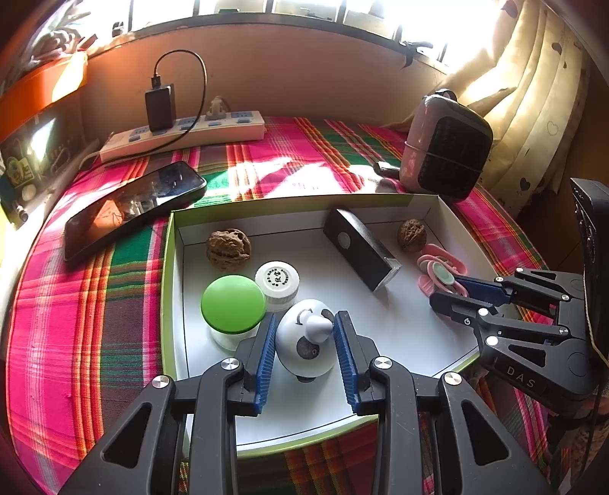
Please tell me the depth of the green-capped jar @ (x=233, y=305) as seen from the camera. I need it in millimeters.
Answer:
110 mm.
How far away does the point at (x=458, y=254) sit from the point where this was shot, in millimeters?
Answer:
192 mm.
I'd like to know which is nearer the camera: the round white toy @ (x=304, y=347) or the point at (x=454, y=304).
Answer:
The round white toy @ (x=304, y=347).
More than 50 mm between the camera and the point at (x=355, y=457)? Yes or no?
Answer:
Yes.
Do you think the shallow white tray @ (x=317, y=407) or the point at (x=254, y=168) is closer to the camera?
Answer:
The shallow white tray @ (x=317, y=407).
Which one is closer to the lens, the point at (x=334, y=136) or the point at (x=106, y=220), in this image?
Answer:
The point at (x=106, y=220).
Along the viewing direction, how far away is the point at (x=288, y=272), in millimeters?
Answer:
142 mm.
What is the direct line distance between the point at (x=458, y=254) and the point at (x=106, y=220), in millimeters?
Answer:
334 mm.
